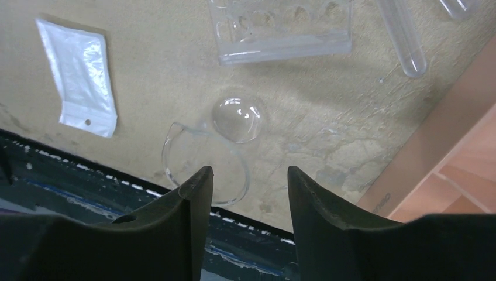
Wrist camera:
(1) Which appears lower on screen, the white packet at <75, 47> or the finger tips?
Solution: the finger tips
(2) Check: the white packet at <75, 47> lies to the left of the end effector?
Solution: yes
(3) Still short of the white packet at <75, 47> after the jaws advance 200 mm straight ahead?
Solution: no
